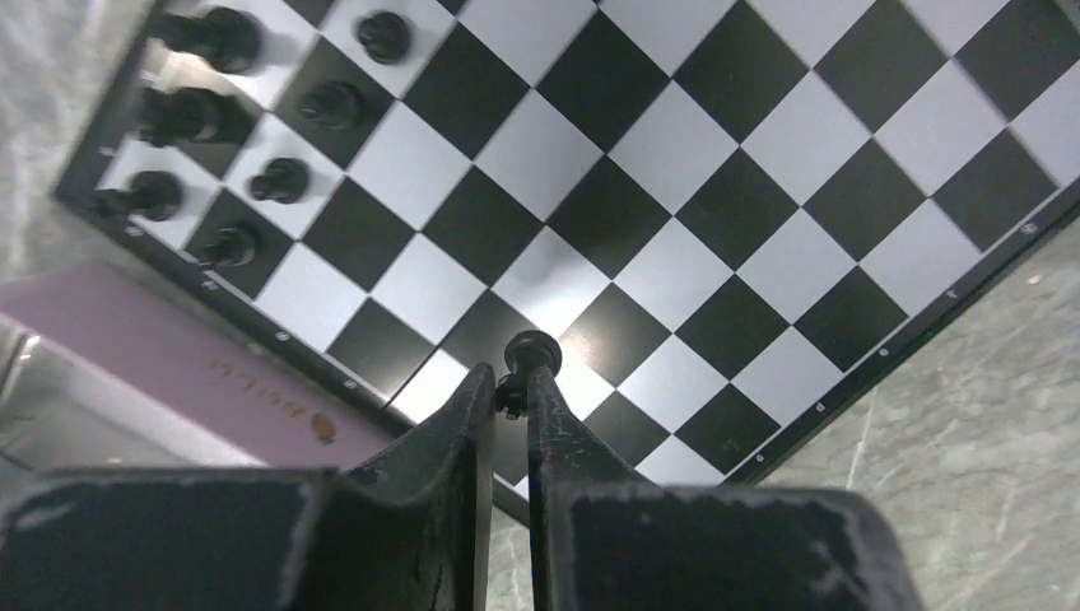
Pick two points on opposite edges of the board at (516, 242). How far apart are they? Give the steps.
True size ≈ 33.5 cm
Edge pixels: (119, 242), (1041, 242)
Size in pixels = 1041 - 119 = 922 px
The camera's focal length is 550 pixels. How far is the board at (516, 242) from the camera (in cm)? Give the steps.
Distance from the camera = focal length · true size / size in pixels = 550 · 33.5 / 922 = 20.0 cm
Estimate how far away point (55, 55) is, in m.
0.194
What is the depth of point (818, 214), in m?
0.192
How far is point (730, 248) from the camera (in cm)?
19.7
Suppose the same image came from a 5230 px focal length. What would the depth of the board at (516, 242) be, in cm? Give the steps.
Distance from the camera = focal length · true size / size in pixels = 5230 · 33.5 / 922 = 190.0 cm
